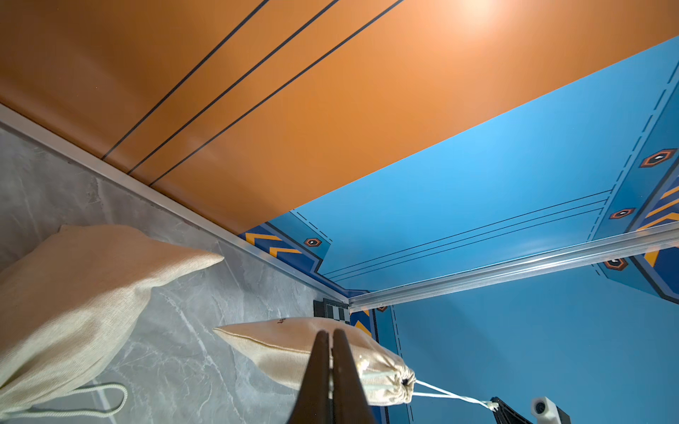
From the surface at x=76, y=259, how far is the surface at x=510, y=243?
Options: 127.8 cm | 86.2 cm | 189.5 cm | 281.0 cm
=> 86.2 cm
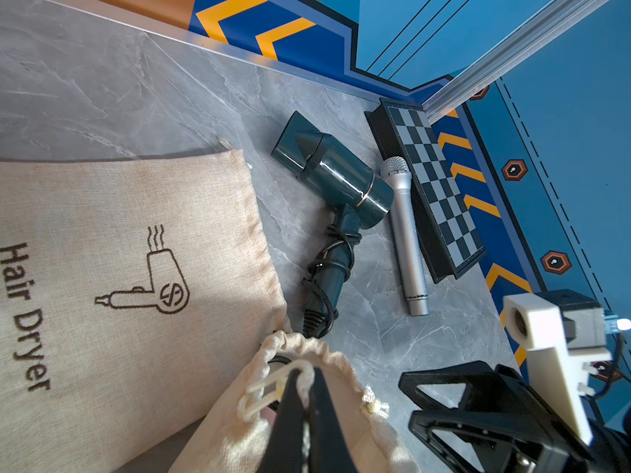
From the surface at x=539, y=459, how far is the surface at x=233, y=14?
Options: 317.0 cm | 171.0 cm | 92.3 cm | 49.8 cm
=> 49.8 cm
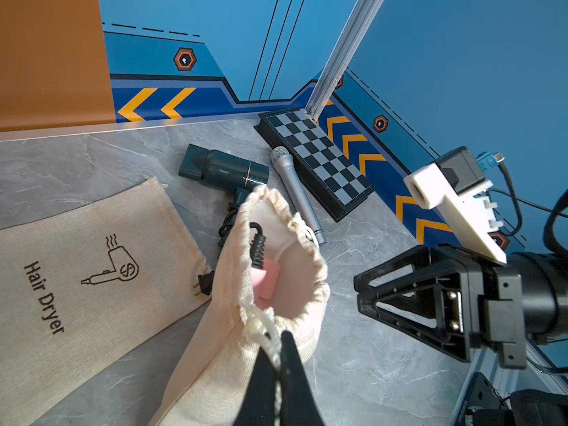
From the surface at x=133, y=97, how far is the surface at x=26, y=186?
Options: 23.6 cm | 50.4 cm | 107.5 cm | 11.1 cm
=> 23.6 cm
